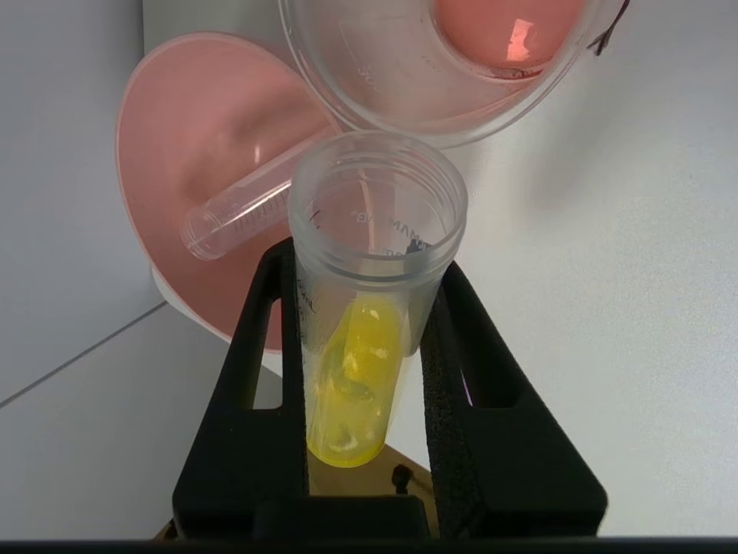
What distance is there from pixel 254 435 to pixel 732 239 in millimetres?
212

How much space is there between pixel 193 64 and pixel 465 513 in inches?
8.24

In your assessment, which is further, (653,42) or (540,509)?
(653,42)

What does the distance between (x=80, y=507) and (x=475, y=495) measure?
1.648 feet

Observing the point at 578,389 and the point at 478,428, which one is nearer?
the point at 478,428

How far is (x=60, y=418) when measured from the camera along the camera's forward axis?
14.38 inches

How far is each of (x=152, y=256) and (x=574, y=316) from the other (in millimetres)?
222

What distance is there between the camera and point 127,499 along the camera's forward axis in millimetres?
515

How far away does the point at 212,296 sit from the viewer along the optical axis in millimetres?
272

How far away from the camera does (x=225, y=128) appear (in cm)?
26.5

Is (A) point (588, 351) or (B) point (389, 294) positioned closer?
(B) point (389, 294)

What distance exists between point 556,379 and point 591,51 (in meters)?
0.16

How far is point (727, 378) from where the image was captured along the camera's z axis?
9.23 inches

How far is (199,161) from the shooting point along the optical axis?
27.2 centimetres

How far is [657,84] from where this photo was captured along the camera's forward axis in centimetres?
19.7

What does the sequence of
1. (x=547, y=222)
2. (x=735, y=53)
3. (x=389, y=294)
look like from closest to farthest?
(x=389, y=294) < (x=735, y=53) < (x=547, y=222)

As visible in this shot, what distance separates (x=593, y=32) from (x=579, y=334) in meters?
0.14

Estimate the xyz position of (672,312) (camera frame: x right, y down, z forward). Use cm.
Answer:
(13.2, 1.5, 23.2)

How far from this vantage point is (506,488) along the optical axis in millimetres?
69

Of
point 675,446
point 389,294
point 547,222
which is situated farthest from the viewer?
point 675,446

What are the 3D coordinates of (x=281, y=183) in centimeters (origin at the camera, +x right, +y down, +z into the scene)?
(-4.4, -4.7, 24.6)

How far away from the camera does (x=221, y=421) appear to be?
0.07 m

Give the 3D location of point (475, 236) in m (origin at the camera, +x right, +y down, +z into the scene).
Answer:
(0.053, -0.020, 0.258)
